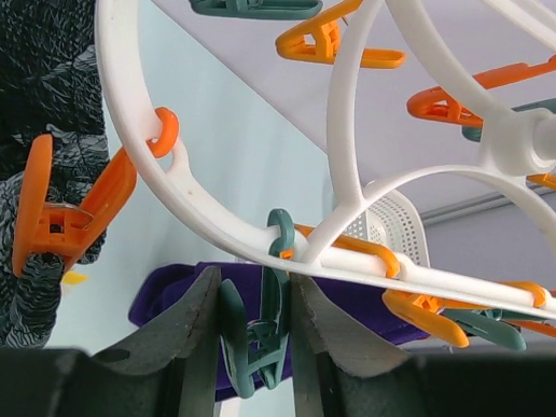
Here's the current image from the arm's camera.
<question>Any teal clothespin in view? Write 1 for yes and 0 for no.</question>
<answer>1</answer>
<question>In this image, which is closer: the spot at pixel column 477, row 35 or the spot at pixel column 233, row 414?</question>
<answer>spot at pixel column 233, row 414</answer>
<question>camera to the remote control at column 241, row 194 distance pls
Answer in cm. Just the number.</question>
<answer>no remote control visible</answer>
